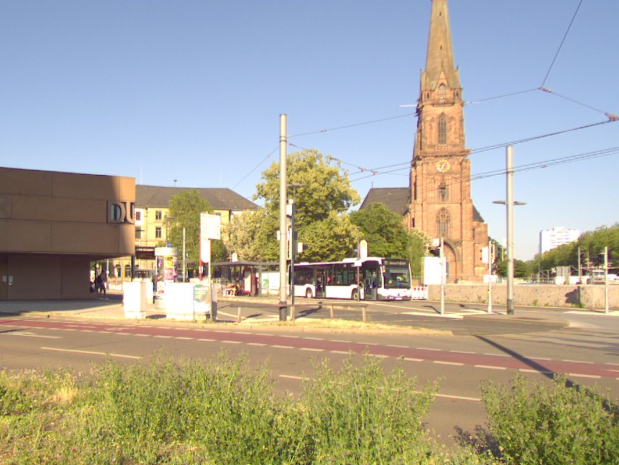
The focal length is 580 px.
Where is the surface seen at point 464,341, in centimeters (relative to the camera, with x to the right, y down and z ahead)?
(376, 267, 1523)

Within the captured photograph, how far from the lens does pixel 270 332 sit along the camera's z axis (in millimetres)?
16220

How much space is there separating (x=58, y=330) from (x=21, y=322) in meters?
4.07

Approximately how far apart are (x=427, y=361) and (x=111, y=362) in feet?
19.3

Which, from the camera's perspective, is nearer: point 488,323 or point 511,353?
point 511,353

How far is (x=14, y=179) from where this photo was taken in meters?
31.0

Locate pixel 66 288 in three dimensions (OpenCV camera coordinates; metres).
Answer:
(-15.81, 3.54, 35.75)

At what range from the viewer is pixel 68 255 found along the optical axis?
3230 cm

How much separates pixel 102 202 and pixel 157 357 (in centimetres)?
2516

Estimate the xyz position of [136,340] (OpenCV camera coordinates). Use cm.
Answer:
(-416, 253, 1343)

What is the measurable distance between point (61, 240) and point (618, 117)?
90.1ft

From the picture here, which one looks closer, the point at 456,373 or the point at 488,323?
the point at 456,373

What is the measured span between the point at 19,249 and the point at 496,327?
24.8 m

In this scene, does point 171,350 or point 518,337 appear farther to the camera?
point 518,337

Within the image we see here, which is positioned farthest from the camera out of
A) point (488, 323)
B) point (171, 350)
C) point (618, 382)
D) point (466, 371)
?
point (488, 323)

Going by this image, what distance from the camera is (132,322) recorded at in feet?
59.1

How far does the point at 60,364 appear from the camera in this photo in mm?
9691

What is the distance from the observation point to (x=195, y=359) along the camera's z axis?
10.8m

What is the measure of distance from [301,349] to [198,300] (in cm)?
609

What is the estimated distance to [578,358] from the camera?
1253 centimetres

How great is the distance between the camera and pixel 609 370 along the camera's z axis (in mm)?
10825

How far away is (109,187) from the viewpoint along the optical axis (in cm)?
3395

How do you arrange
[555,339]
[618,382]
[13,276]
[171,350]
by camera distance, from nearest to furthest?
1. [618,382]
2. [171,350]
3. [555,339]
4. [13,276]
